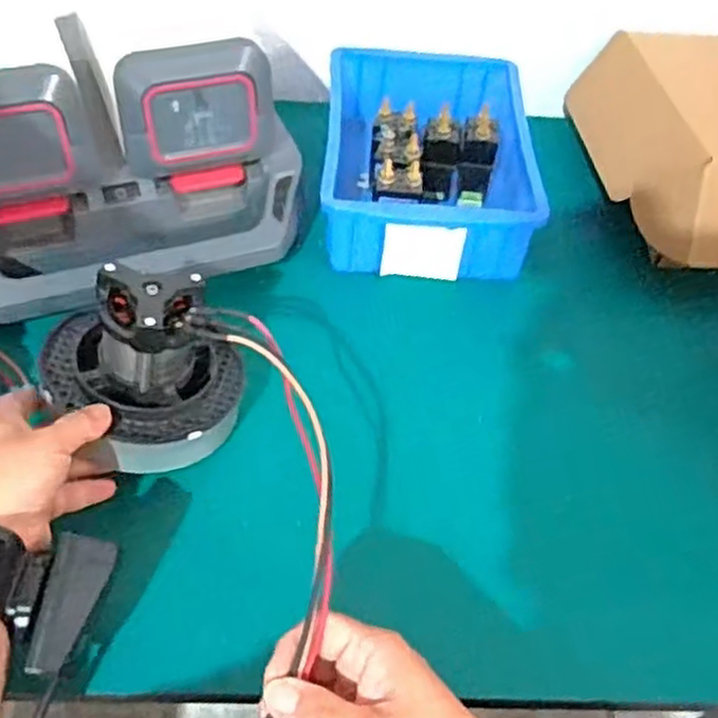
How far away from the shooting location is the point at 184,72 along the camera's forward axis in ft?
1.727

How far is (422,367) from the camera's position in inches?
22.42

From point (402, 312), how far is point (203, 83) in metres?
0.221

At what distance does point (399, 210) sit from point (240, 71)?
0.498ft

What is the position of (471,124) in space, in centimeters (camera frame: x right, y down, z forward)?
(9.6, -20.1, 64.6)

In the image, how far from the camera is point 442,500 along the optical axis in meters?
0.507

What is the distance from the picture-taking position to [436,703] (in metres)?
0.326

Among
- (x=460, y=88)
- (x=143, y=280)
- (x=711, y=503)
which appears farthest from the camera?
(x=460, y=88)

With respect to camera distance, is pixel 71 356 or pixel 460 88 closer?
pixel 71 356

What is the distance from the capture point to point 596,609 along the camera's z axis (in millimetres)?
472

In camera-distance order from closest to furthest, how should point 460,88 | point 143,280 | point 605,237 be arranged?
point 143,280 < point 605,237 < point 460,88

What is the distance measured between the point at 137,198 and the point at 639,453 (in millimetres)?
420

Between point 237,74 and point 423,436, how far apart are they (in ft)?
0.941

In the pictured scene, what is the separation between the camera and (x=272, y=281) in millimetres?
607

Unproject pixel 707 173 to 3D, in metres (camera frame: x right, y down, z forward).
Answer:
(0.270, -0.143, 0.578)

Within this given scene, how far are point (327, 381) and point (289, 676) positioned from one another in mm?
244

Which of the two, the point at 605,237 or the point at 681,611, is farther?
the point at 605,237

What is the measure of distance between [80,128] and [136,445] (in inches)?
9.13

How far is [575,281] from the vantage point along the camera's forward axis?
0.622 metres

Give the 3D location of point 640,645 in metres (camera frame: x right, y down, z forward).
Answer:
(0.178, 0.181, 0.459)

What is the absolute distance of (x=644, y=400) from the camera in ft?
1.828

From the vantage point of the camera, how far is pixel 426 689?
0.329m

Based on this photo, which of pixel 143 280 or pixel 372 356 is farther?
pixel 372 356
